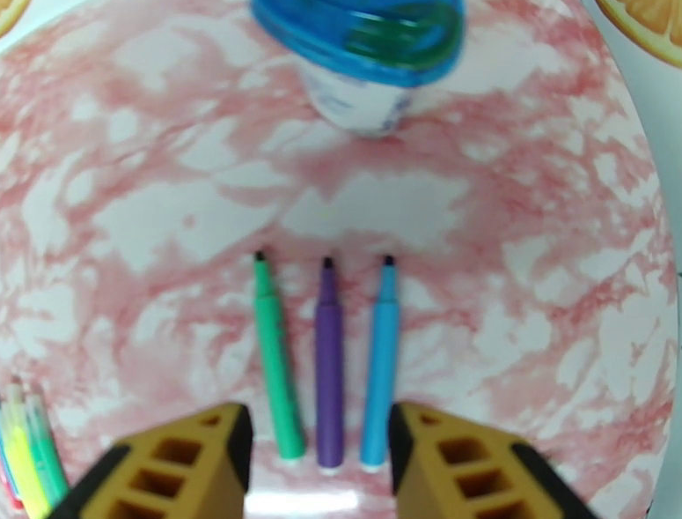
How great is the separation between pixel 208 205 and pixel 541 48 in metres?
0.290

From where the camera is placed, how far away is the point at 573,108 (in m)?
0.223

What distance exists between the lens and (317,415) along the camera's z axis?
18.6cm

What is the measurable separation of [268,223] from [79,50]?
26.8 cm

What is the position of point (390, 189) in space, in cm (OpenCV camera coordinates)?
(2.9, -4.1, 21.3)

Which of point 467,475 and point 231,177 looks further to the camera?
point 231,177

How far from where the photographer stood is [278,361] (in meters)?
0.188

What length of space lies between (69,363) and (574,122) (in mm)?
415

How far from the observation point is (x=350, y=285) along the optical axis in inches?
8.12

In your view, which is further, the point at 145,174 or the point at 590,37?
the point at 590,37

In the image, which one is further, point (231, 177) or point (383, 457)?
point (231, 177)

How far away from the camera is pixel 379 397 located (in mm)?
188

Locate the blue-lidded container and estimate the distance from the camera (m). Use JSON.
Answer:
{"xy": [370, 33], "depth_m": 0.115}

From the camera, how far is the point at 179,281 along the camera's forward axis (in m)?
0.206

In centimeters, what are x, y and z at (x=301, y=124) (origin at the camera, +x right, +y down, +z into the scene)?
(-2.5, -8.4, 21.8)

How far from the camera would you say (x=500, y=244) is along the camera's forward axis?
0.209 meters

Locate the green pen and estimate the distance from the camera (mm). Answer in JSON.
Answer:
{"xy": [279, 358], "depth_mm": 188}

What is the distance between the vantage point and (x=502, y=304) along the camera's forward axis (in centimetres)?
20.5

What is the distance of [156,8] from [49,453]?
1.271 ft
